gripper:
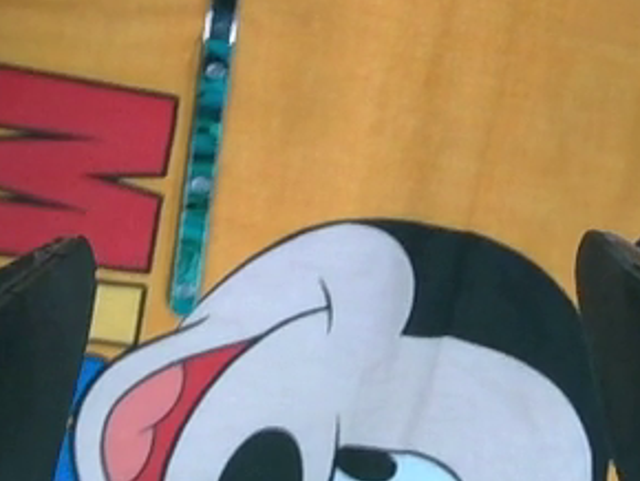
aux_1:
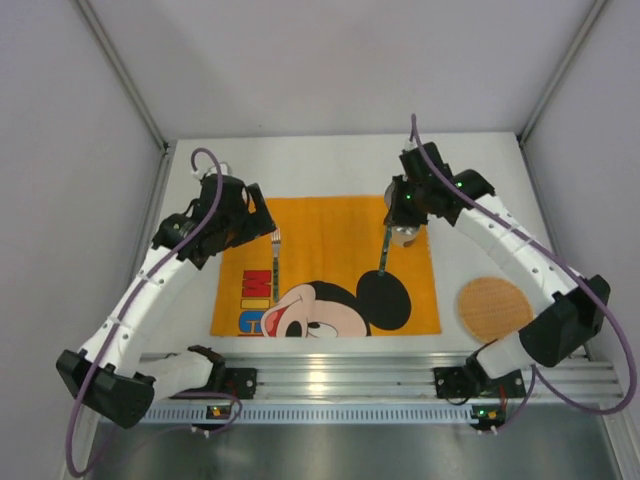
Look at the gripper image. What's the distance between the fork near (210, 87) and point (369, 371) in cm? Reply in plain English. The distance is about 15.1 cm.
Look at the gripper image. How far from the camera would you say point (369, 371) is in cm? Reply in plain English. It's about 40.4 cm away.
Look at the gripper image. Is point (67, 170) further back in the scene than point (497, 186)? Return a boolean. false
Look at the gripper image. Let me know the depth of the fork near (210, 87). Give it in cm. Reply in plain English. It's about 34.3 cm away.
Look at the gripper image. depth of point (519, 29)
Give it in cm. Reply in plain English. That's 38.0 cm.
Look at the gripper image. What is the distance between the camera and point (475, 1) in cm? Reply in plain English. Estimated at 37.0 cm.
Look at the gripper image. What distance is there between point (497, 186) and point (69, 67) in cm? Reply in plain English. About 19.6 cm.
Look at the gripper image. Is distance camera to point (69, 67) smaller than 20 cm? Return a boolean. false
